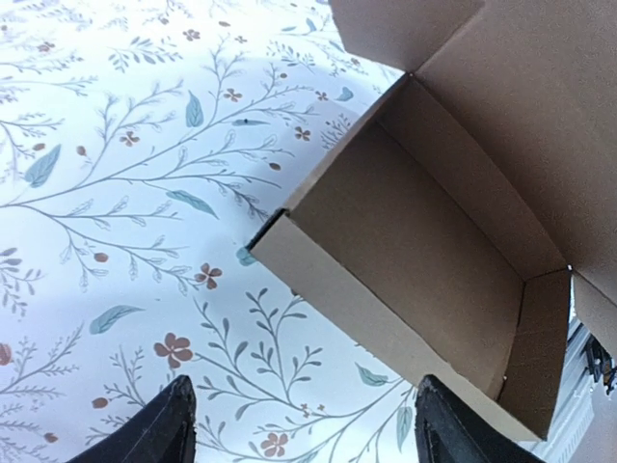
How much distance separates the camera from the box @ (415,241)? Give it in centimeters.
25.7

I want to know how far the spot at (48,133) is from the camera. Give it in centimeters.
16.3

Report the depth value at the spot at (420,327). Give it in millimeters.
228

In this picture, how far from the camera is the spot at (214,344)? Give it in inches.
6.5

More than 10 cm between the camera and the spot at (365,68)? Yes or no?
yes

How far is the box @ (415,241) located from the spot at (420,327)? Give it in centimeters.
6.9

